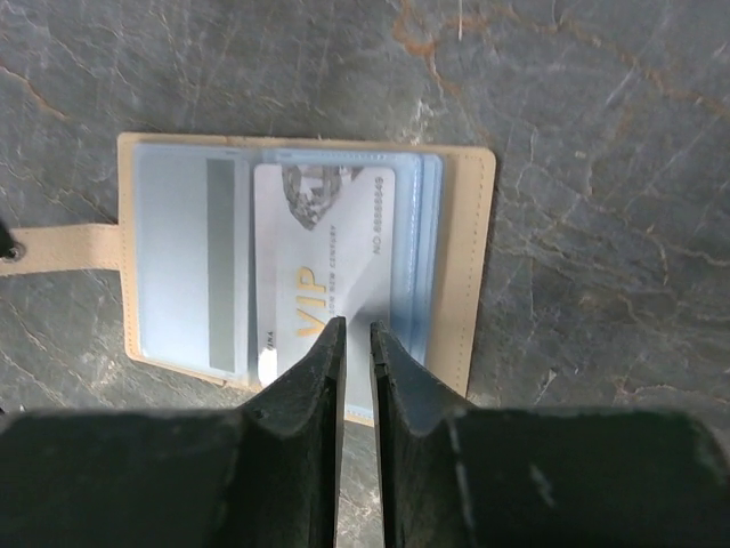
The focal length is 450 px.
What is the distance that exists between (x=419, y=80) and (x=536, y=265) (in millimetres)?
71

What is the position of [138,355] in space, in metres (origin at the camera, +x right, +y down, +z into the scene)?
(-0.107, 0.038, 0.212)

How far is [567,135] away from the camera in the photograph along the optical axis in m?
0.13

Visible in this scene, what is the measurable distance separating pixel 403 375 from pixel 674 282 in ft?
0.30

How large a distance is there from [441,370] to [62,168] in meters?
0.20

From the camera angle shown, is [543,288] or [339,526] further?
[339,526]

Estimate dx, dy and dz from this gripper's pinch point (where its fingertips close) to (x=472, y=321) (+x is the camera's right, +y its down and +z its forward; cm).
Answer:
(4.0, -0.2, 0.4)

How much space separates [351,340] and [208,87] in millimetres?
114

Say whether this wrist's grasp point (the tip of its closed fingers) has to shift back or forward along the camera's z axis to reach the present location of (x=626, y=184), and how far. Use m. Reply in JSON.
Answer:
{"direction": "back", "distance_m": 0.019}

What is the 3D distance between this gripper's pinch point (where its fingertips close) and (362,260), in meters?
0.02

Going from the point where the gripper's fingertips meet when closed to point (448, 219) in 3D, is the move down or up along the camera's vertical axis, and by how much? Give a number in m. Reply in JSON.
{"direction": "up", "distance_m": 0.036}

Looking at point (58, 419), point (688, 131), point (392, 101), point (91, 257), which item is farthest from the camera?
point (91, 257)

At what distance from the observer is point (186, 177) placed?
182 mm

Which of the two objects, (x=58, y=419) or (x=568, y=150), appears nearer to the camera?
(x=58, y=419)

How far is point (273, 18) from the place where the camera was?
16.1cm

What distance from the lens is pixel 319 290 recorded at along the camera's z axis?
0.16 m

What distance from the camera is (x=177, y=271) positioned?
189 millimetres

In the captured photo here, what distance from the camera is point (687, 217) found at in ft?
0.41

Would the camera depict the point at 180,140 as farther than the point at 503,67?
Yes

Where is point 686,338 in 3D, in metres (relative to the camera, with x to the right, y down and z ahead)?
(0.096, 0.019, 0.132)

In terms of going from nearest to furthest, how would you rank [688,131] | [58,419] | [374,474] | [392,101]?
[58,419]
[688,131]
[392,101]
[374,474]

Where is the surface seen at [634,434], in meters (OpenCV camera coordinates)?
(0.020, 0.012, 0.033)

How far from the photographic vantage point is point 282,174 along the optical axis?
0.533 feet

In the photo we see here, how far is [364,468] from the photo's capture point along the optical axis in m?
0.18

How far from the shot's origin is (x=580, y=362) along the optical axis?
0.471 ft

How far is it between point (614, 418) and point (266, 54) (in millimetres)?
169

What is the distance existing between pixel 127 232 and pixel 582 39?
0.19 metres
